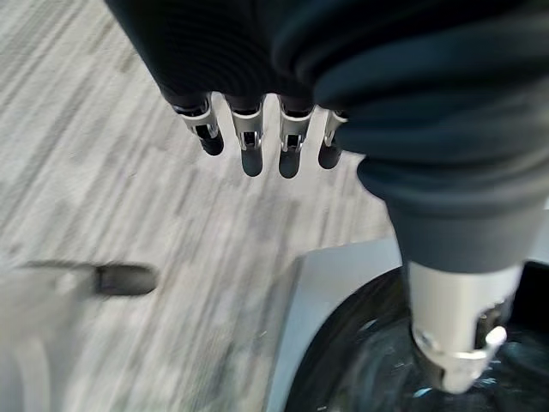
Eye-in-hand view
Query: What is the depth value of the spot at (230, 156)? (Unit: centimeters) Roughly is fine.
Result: 66 centimeters
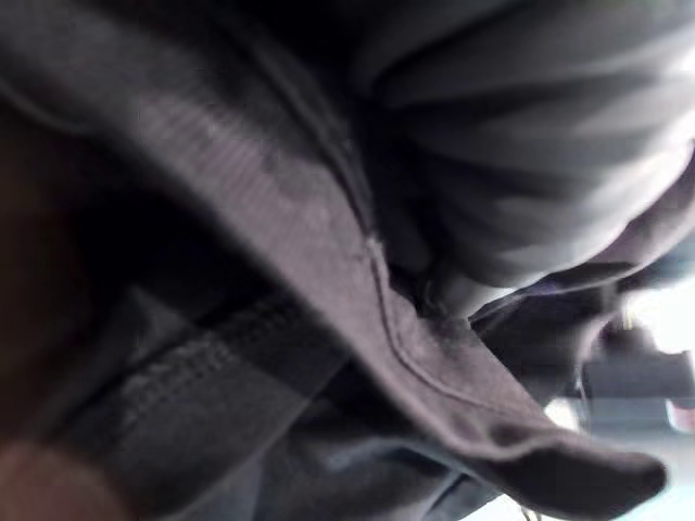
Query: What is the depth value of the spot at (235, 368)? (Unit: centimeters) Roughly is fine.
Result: 8 centimeters
